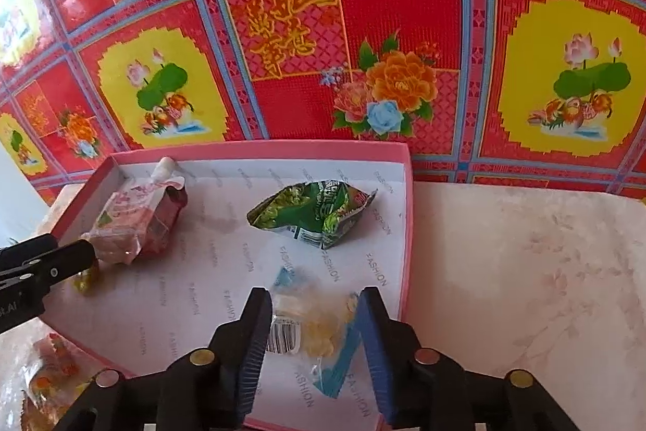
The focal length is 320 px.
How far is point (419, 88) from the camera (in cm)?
17.0
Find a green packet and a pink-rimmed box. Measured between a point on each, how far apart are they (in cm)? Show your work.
Green packet: pixel (317, 213), depth ≈ 17.3 cm
Pink-rimmed box: pixel (161, 307), depth ≈ 17.8 cm
Gap across the image ≈ 11.5 cm
Depth gap = 17.8 - 17.3 = 0.5 cm
Distance = √(gap across the image² + depth gap²) = √(11.5² + 0.5²) = 11.5 cm
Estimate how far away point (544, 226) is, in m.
0.17
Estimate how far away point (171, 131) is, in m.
0.23
